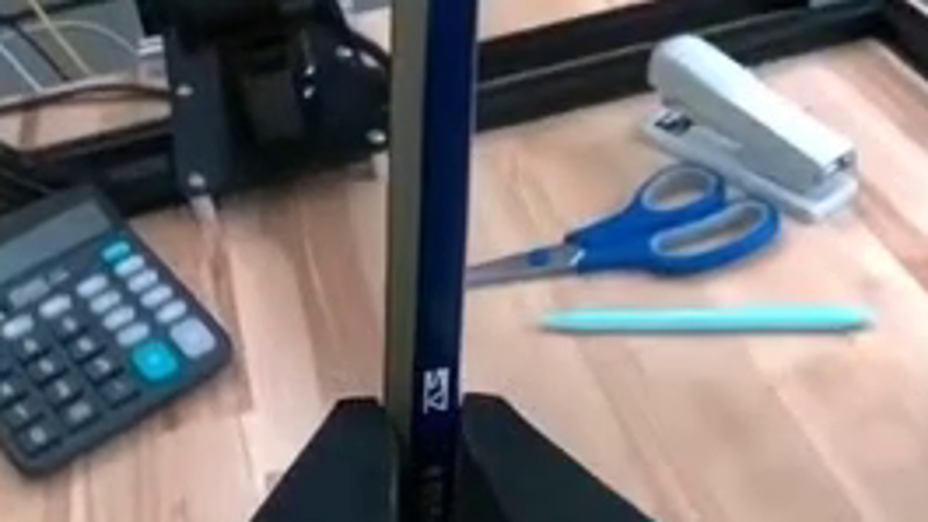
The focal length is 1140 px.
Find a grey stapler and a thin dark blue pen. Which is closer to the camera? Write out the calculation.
Grey stapler: at (751, 131), depth ≈ 58.3 cm
Thin dark blue pen: at (421, 43), depth ≈ 8.8 cm
Depths: 8.8 < 58.3
Closer to the camera: thin dark blue pen
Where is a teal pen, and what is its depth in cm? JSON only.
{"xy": [709, 317], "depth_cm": 52.7}
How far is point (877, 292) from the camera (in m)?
0.522
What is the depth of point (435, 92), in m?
0.089
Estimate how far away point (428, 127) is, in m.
0.090
